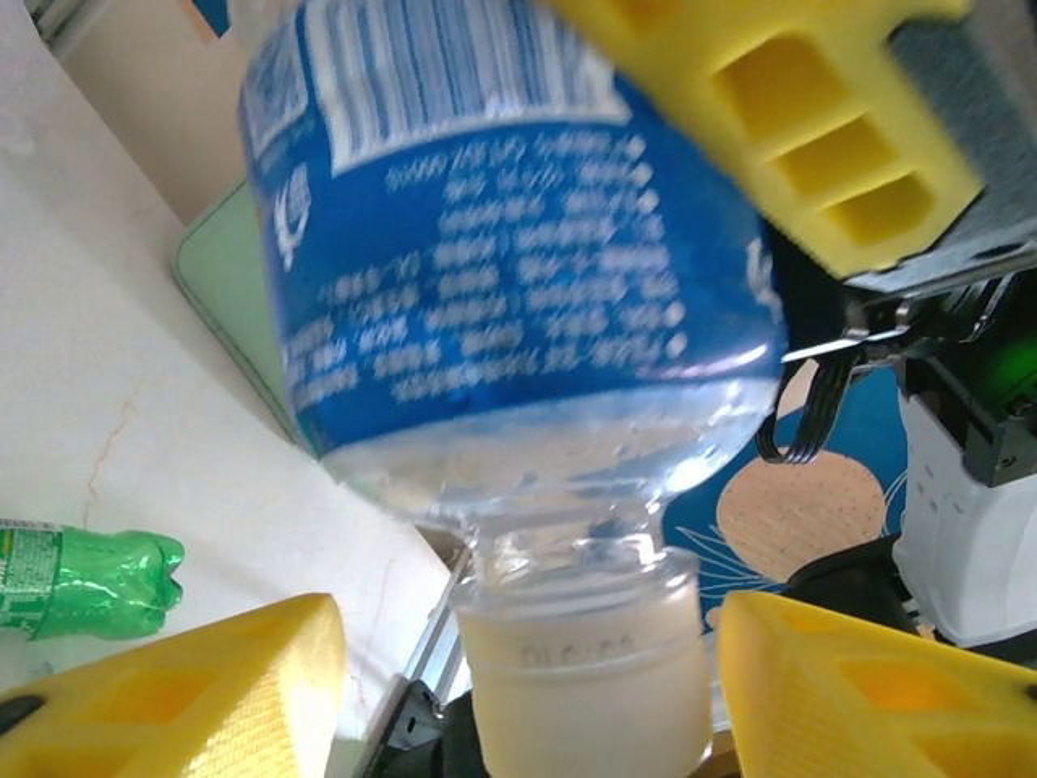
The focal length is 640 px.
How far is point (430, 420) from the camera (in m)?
0.064
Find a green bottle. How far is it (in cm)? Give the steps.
Position in the image: (70, 582)
Edges: (88, 635), (92, 533)
Size in pixels = sqrt((92 - 88)**2 + (635 - 533)**2) = 102 px
True size ~ 5.6 cm
Depth = focal length * true size / size in pixels = 640 * 5.6 / 102 = 35.1 cm
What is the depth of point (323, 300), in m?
0.069
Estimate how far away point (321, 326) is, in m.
0.070
